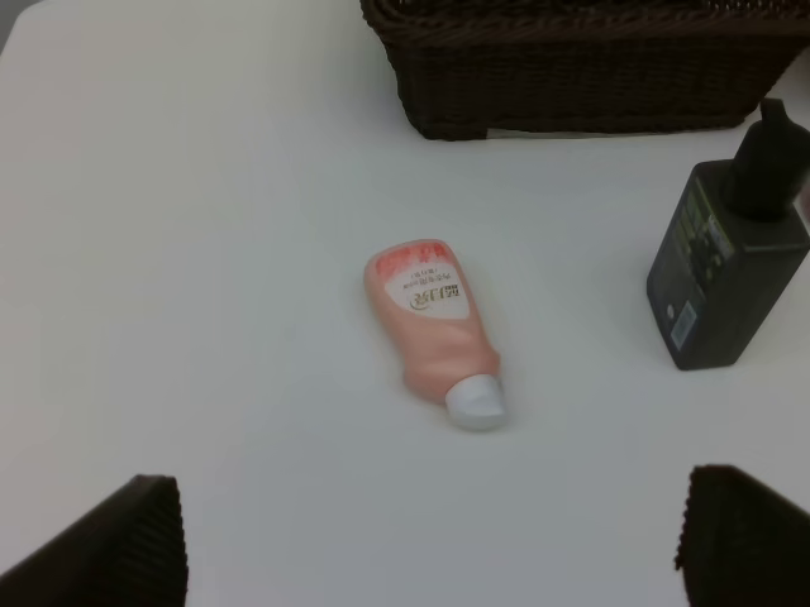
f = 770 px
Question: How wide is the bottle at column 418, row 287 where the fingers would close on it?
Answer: 4.5 centimetres

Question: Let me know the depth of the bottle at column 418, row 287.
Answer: 41.6 centimetres

